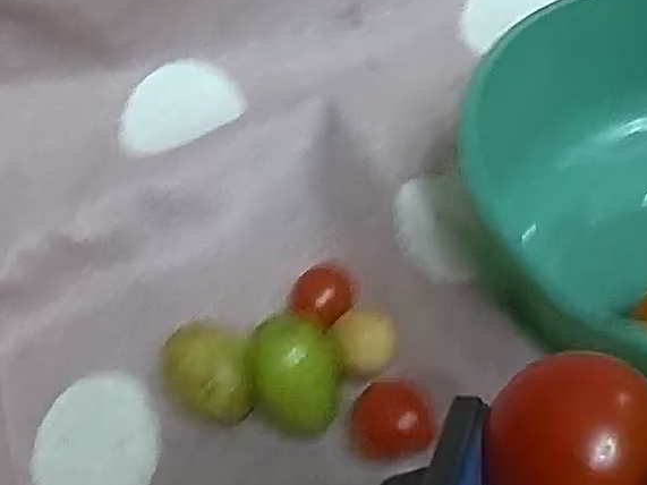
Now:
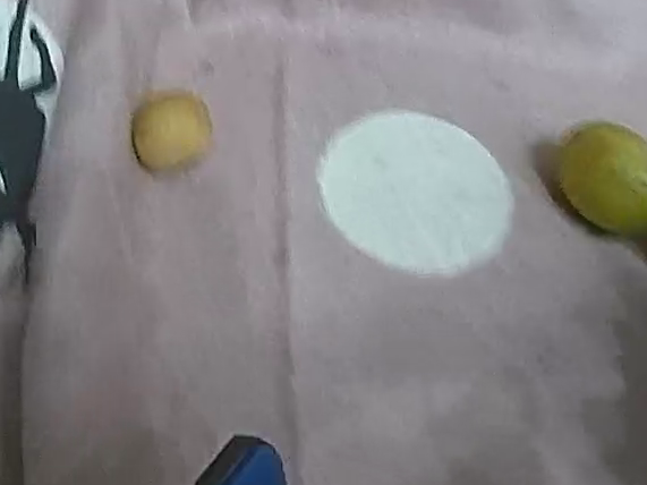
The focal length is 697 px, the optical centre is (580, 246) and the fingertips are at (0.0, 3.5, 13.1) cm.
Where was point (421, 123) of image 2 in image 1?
[83, 388]
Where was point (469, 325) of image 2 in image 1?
out of view
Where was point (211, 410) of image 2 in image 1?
out of view
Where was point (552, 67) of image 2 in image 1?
[180, 262]
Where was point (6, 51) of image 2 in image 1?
out of view
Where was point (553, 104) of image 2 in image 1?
[188, 299]
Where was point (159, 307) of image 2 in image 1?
out of view
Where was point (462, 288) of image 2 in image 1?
out of view
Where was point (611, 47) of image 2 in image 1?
[226, 206]
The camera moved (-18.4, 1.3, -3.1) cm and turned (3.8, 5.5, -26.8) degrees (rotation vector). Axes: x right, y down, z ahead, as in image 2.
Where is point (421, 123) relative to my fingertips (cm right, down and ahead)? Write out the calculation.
Same point in image 1: (83, 388)
Lens distortion: too large to triangulate
Estimated depth ≈ 25.1 cm
Right of the camera ≈ -5.9 cm
Down from the camera ≈ -4.6 cm
Offset = (right, down, depth) - fingertips = (-5.9, -4.6, 25.1) - (0.0, 3.5, 13.1) = (-5.9, -8.1, 12.0) cm
Is that point where the fingertips would close? no
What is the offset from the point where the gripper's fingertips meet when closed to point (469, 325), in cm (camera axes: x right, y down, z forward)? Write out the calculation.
Same point in image 1: out of view, so can't triangulate
Estimated depth ≈ 20.9 cm
Right of the camera = (x - centre x) * depth / focal length = (469 - 580) * 20.9 / 697 = -3.3 cm
Down from the camera = (y - centre y) * depth / focal length = (325 - 246) * 20.9 / 697 = 2.4 cm
Offset = (right, down, depth) - fingertips = (-3.3, 2.4, 20.9) - (0.0, 3.5, 13.1) = (-3.3, -1.1, 7.8) cm
Is that point where the fingertips would close? no
